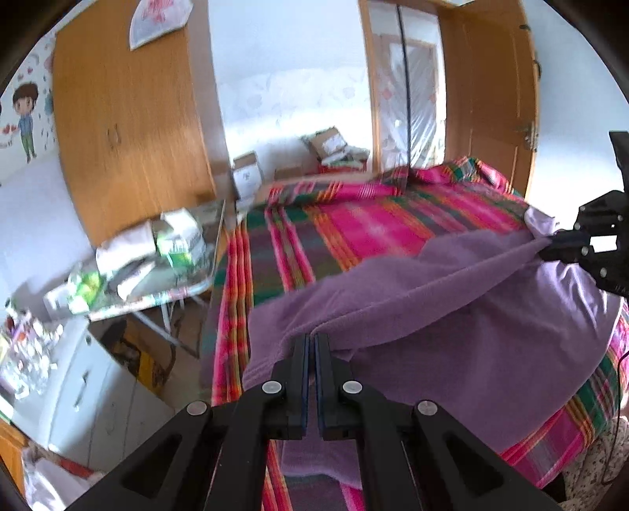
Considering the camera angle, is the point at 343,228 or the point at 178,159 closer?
the point at 343,228

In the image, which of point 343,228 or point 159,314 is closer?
point 343,228

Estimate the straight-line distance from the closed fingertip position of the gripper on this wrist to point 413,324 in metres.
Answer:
0.063

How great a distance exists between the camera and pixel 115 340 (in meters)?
0.782

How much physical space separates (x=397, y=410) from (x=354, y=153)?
1.438 metres

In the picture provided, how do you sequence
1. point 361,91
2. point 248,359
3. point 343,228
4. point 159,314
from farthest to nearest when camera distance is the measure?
point 361,91
point 159,314
point 343,228
point 248,359

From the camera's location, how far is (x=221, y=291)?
0.289 metres

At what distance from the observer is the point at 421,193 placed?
0.488 m

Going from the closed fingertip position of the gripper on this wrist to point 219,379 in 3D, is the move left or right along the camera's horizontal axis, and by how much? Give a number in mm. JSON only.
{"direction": "left", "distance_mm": 85}

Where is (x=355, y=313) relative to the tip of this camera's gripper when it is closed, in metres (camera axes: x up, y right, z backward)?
(0.014, 0.025, -0.003)

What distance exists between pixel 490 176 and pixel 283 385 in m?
0.780

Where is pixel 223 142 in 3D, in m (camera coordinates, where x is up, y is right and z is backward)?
(0.781, -0.518, -1.179)

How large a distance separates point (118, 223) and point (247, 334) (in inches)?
45.35

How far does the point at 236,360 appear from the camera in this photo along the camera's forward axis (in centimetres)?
21.0

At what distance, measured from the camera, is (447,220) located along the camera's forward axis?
38.3 cm

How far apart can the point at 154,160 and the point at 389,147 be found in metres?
1.701

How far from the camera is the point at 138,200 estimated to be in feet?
2.814

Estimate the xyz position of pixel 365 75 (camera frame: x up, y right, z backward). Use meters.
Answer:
(1.294, 0.345, -1.123)

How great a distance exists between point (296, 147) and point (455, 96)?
4.682ft

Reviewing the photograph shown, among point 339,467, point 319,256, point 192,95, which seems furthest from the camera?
point 192,95

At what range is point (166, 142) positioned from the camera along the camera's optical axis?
0.750 m

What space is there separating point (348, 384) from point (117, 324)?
119.6 cm

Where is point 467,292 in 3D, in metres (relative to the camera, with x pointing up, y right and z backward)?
(-0.012, 0.115, -0.152)

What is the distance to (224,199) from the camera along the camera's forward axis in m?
0.947

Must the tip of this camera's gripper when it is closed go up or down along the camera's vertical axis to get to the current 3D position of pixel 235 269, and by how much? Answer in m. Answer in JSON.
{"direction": "up", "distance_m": 0.044}

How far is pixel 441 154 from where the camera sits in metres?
1.797

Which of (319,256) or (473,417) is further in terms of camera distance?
(319,256)
